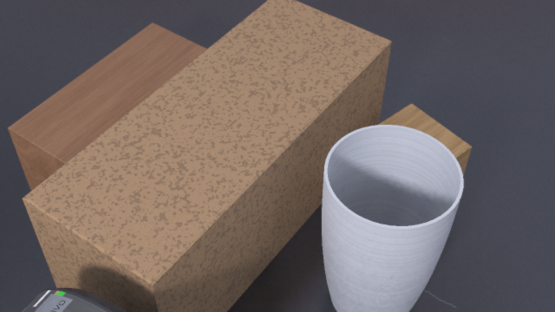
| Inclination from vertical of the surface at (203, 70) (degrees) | 90 |
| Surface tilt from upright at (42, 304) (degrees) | 54 |
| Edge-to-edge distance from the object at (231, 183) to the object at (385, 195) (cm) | 2.0 |
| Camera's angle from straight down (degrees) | 43 |
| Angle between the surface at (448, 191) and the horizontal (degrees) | 89 |
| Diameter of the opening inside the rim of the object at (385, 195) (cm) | 4.7 |
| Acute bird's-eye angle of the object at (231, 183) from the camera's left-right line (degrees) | 54 |
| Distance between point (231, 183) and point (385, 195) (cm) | 6.8 |
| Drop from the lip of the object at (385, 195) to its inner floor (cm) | 7.1 |
